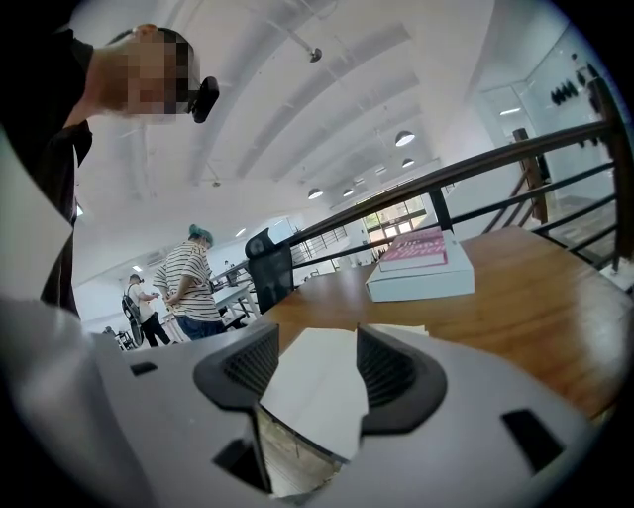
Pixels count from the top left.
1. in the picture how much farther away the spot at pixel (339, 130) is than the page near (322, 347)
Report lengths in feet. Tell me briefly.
Something like 10.7 feet.
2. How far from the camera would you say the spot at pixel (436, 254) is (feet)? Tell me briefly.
Depth: 0.9 feet.
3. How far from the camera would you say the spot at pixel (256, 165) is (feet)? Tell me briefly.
About 12.9 feet from the camera.
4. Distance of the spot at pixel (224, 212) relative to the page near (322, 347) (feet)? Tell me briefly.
The distance is about 17.0 feet.
